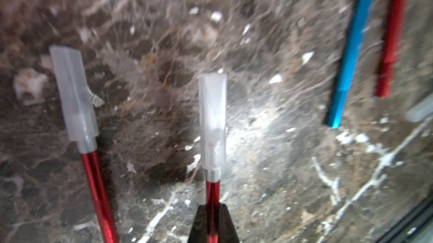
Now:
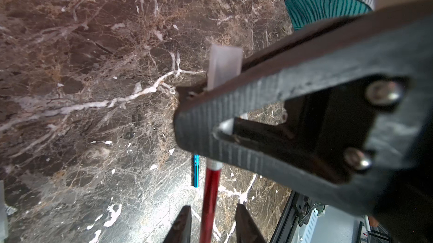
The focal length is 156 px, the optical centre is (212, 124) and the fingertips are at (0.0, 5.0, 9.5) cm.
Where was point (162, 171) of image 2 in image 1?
[286, 89]
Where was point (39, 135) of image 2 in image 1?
out of view
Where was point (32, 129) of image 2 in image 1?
out of view
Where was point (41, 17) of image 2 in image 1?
out of view
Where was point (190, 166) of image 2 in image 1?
[329, 92]
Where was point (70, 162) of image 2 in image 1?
[162, 42]
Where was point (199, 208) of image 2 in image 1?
[323, 158]
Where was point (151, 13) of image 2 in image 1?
out of view
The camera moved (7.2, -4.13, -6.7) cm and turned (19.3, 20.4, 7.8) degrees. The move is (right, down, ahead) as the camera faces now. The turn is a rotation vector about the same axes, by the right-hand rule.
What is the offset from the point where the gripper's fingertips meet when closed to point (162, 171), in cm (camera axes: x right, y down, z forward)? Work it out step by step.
In image 1: (286, 89)
Lens distortion: small
Corrected for the turn = (286, 89) rotated by (-19.3, -20.4, -7.8) degrees = (223, 138)
Parallax in x = 223 - 162 = 61 px
Pixels from centre = 223 - 212 = 11 px
Depth = (focal length * move right - pixels from centre * move ahead) / parallax = (156 * 7.2 - 11 * (-6.7)) / 61 = (1123.2 - (-73.7)) / 61 = 1196.9 / 61 = 19.6 cm
Right of the camera ~ -6.3 cm
Down from the camera ~ 5.5 cm
From the fingertips = (right, down, depth) - fingertips = (-6.3, 5.5, 19.6) - (0.0, 5.0, 9.5) = (-6.3, 0.5, 10.1) cm
Would closing now pinch that exact spot? no
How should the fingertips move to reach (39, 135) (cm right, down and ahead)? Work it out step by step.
In image 1: out of view, so can't triangulate
Estimated depth ~ 13.6 cm
Right of the camera = (x - centre x) * depth / focal length = (39 - 212) * 13.6 / 156 = -15.1 cm
Down from the camera = (y - centre y) * depth / focal length = (135 - 124) * 13.6 / 156 = 1.0 cm
From the fingertips = (right, down, depth) - fingertips = (-15.1, 1.0, 13.6) - (0.0, 5.0, 9.5) = (-15.1, -4.0, 4.1) cm
Would closing now pinch that exact spot? no
